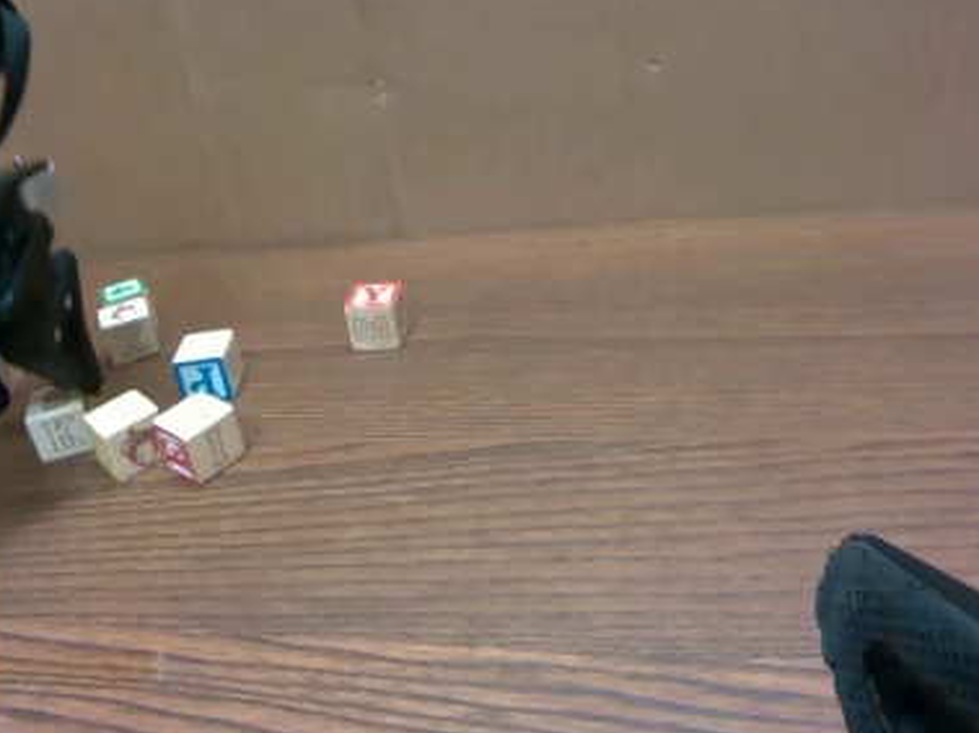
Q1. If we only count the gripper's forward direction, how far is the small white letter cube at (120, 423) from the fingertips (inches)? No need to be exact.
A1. 11

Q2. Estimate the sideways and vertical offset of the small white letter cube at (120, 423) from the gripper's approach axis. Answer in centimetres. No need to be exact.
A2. left 15, down 18

